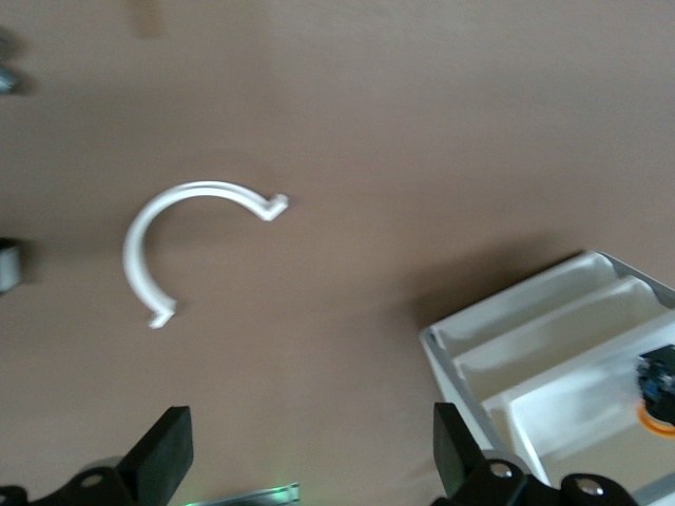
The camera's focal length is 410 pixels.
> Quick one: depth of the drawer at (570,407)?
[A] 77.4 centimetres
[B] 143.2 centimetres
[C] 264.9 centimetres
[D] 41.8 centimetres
[D]
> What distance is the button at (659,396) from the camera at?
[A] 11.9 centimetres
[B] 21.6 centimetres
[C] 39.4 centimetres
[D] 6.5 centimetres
[C]
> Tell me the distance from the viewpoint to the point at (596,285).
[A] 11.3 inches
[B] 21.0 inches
[B]
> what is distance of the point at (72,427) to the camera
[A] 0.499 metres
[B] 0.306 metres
[A]
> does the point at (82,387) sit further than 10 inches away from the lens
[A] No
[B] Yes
[B]
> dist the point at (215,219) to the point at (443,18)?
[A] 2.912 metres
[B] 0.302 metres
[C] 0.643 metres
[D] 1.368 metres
[B]
